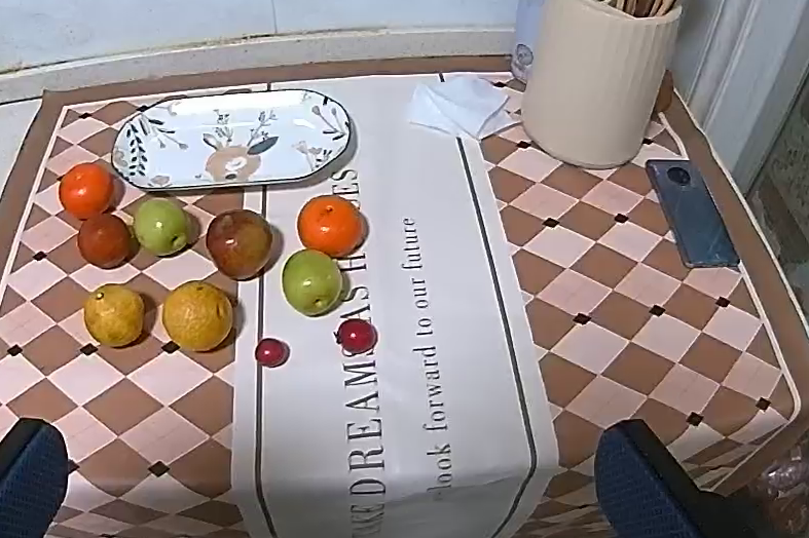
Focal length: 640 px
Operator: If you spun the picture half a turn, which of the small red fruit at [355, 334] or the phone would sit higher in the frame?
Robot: the small red fruit
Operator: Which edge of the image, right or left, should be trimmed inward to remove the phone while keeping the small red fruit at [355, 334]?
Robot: right
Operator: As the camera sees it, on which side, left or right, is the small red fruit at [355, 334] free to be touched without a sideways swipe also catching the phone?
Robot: left
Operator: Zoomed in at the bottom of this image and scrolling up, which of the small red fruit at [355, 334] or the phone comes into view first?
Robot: the small red fruit
